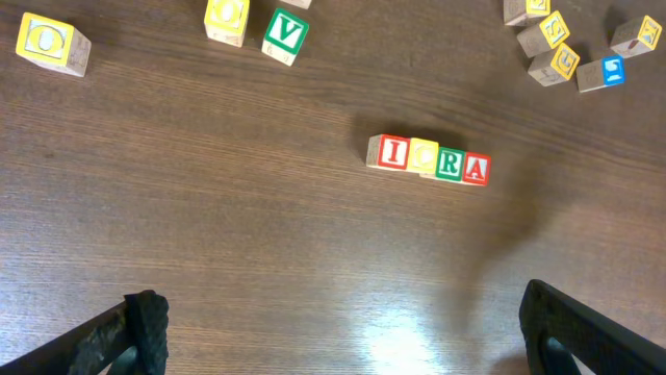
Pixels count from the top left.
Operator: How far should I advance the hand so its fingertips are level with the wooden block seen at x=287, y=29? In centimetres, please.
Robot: 24.0 centimetres
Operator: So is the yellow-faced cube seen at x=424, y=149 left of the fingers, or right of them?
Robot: Right
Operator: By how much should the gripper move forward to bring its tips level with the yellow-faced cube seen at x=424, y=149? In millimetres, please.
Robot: 233 millimetres
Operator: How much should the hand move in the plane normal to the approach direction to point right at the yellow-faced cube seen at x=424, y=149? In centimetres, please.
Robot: 8.6 centimetres to the right / 3.6 centimetres down
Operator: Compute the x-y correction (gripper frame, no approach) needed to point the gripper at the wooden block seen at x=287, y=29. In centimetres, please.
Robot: 3.8 centimetres to the left / 6.7 centimetres up
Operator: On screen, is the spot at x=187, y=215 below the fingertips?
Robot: No
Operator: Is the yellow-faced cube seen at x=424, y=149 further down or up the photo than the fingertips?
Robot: Up
